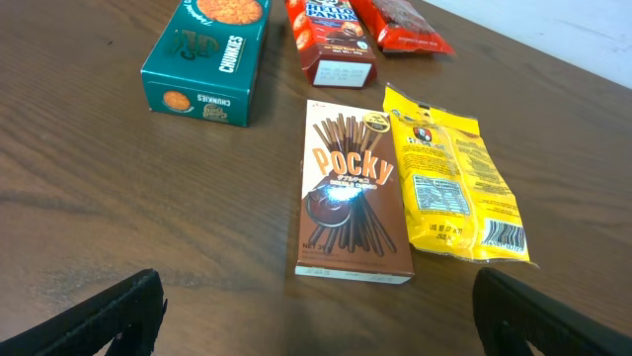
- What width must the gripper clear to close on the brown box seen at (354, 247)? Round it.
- I'd estimate 7 cm.
